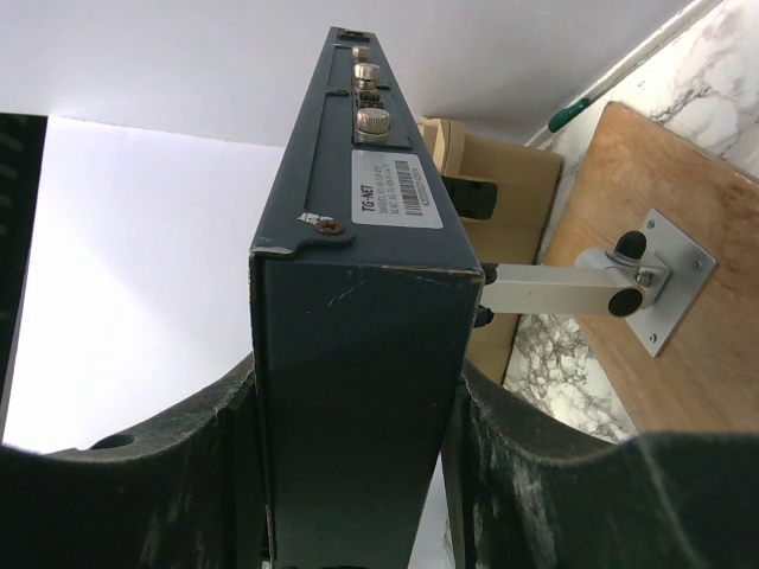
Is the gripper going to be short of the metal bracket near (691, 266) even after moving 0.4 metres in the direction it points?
Nope
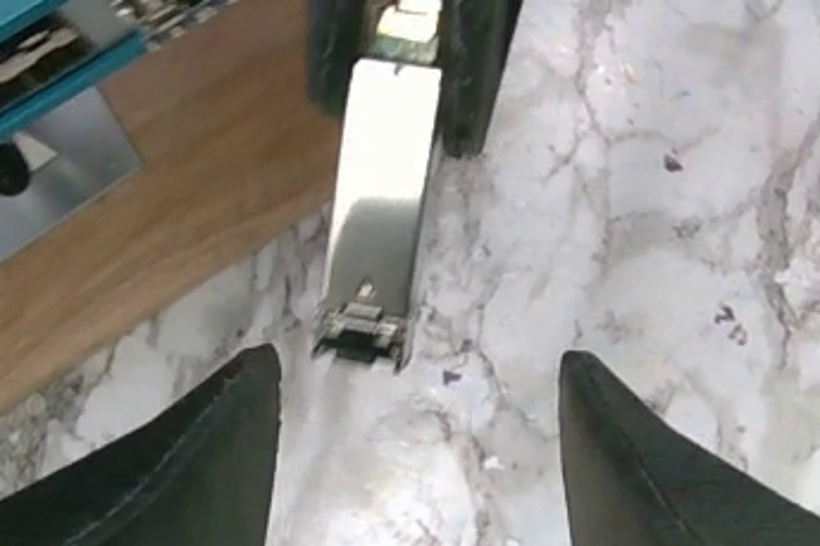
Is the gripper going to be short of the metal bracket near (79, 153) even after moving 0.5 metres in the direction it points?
Nope
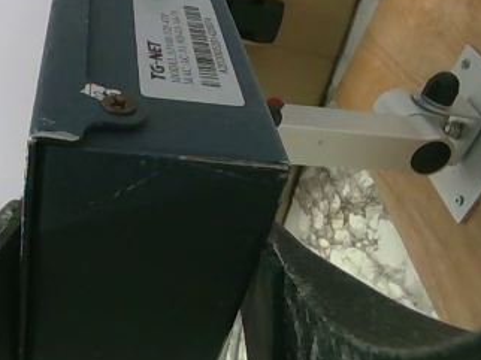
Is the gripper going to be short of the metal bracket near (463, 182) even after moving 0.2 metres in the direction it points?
Nope
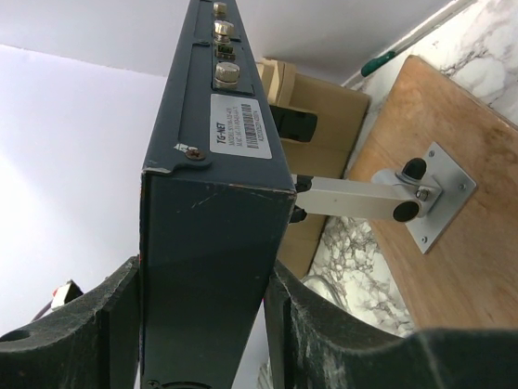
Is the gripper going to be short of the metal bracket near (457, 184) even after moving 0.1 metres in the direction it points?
Yep
